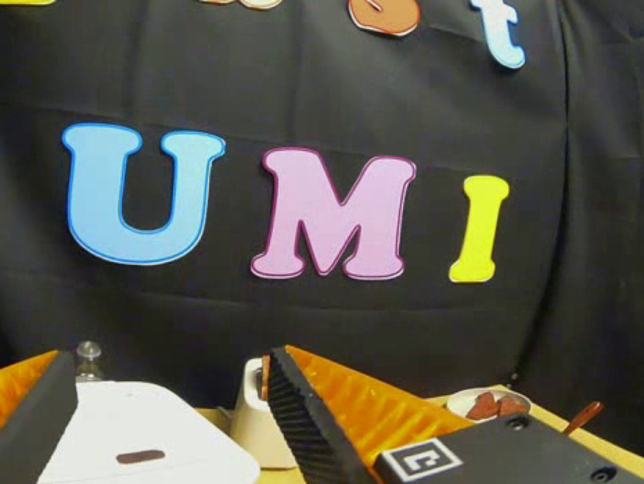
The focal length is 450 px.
[INFO] pixel 126,286 or pixel 475,222 farther away: Pixel 475,222
[INFO] viewer distance to pixel 104,36: 739mm
[INFO] farther object (pixel 180,178 | pixel 420,284): Pixel 420,284
